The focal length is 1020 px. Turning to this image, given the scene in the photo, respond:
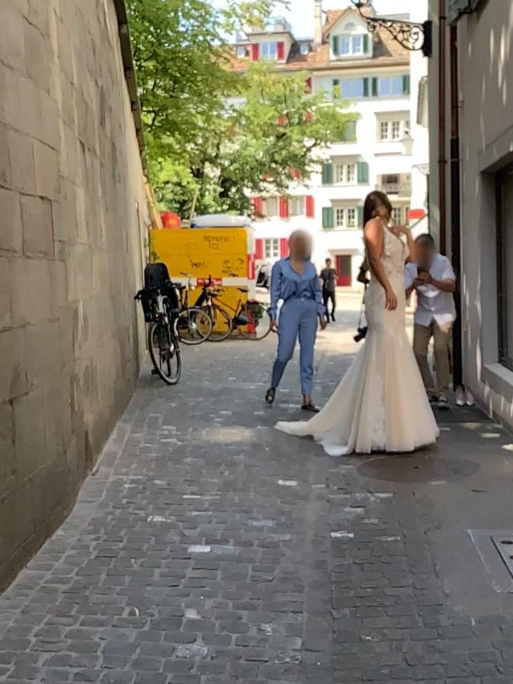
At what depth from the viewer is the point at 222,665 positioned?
11.0 feet

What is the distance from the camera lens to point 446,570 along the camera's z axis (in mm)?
4227

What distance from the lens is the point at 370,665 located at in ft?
10.9

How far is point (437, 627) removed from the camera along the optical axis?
362 centimetres

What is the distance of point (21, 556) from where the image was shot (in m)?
4.41

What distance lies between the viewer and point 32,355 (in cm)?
476

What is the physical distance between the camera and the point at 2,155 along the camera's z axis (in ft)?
14.5
